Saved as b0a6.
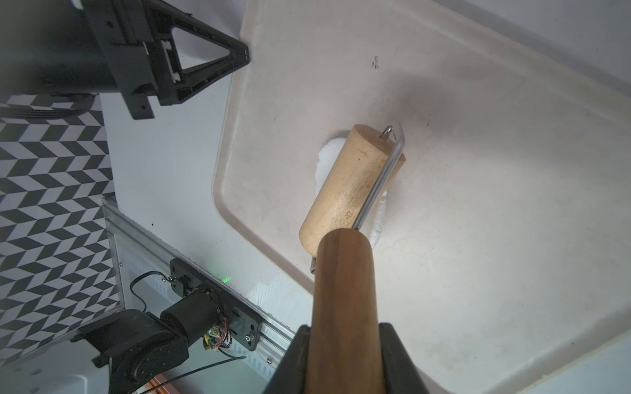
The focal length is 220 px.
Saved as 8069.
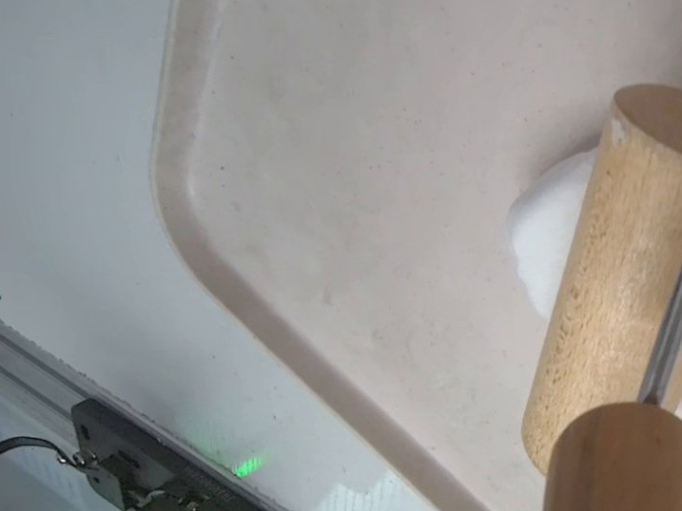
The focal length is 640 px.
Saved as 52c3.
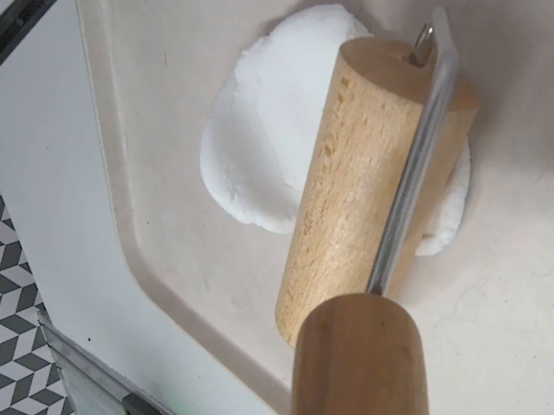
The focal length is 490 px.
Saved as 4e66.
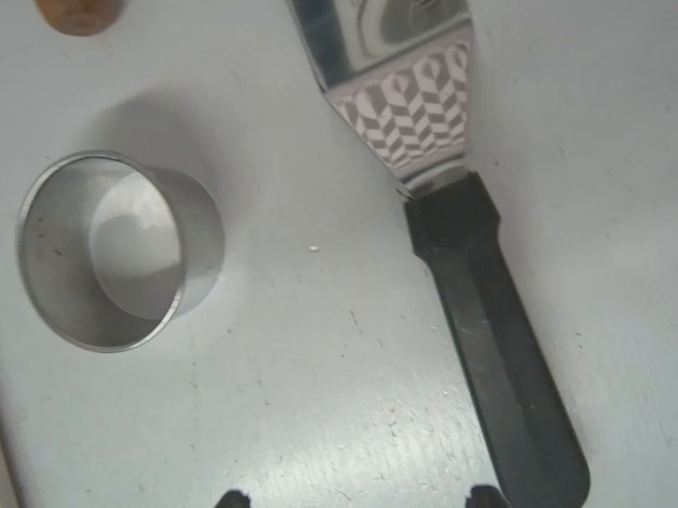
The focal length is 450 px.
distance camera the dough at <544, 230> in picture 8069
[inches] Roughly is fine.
Somewhere near 7 in.
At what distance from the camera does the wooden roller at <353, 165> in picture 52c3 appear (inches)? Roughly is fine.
It's about 5 in away.
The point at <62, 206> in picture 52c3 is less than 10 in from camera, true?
No.
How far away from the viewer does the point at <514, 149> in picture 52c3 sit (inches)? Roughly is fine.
I'd estimate 5 in.
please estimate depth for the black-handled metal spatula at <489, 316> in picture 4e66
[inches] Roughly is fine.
It's roughly 6 in from the lens.
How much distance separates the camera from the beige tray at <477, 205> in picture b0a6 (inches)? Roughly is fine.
It's about 7 in away.
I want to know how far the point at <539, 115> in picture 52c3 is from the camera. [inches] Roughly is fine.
5 in, roughly.
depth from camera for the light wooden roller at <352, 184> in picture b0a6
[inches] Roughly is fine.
The light wooden roller at <352, 184> in picture b0a6 sits about 6 in away.
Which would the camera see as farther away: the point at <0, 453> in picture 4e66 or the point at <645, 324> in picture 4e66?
The point at <0, 453> in picture 4e66 is further.
